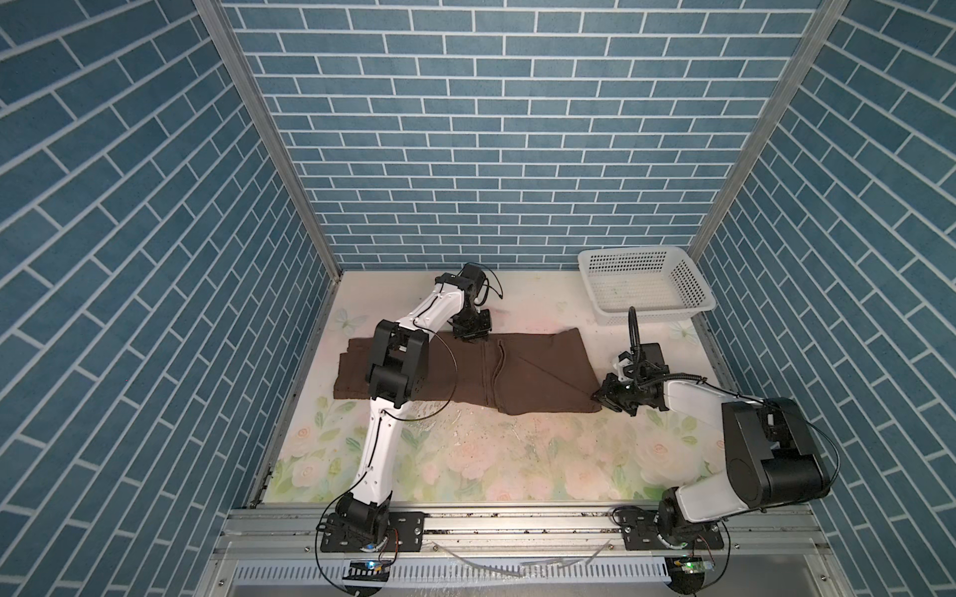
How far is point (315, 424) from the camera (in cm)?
90.2
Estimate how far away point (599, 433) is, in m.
0.892
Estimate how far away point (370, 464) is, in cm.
64.1
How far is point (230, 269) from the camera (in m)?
0.777
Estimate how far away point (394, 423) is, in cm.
63.3
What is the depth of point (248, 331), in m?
0.832
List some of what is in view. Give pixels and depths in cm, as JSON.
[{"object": "white plastic perforated basket", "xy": [625, 285], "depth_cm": 119.9}]
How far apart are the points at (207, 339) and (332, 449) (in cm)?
35.8
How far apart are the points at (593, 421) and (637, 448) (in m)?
0.113
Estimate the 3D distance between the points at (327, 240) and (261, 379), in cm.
48.1
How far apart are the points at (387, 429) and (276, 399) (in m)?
0.491
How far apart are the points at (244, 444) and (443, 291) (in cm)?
57.5
